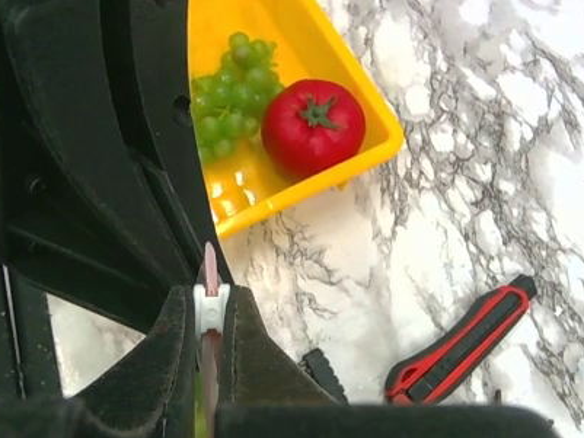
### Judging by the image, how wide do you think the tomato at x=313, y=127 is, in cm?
About 8 cm across.

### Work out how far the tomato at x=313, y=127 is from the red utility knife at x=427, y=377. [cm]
Roughly 21 cm.

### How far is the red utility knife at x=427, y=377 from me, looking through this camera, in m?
The depth is 0.42 m.

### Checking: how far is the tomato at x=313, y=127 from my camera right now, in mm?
About 432 mm.

